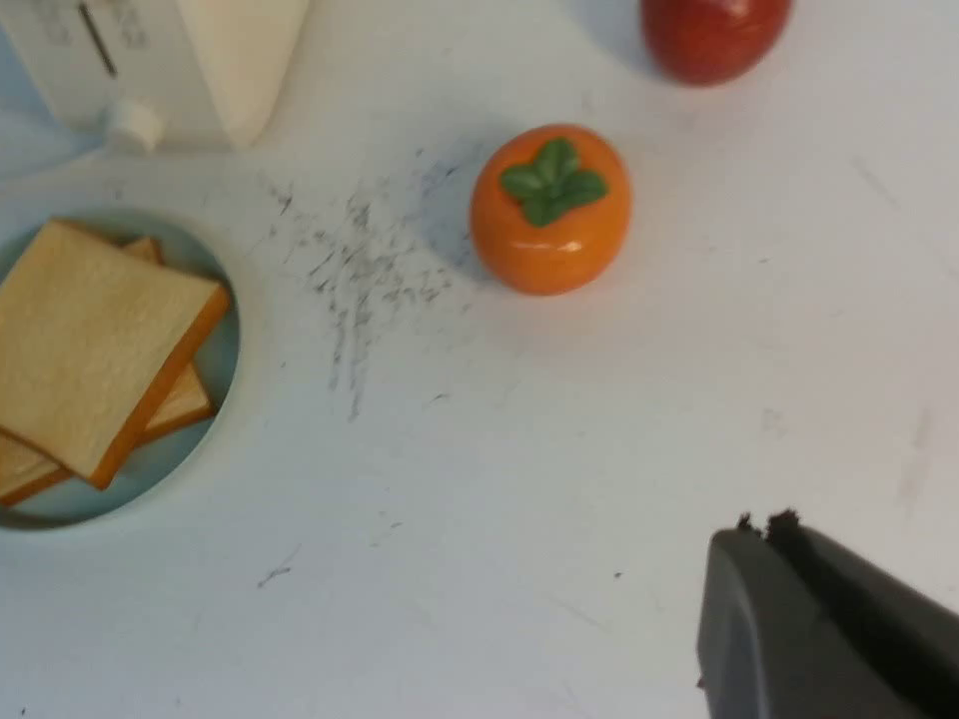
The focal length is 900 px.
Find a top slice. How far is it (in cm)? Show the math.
Position in the image: (63, 365)
Edge pixels: (14, 437), (134, 258)
Apparent size = sqrt((134 - 14)**2 + (437 - 258)**2) = 216 px
True size ~ 11.1 cm
Distance = focal length * true size / apparent size = 900 * 11.1 / 216 = 46.2 cm
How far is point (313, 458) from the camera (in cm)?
47.3
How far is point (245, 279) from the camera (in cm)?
52.5
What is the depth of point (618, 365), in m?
0.47
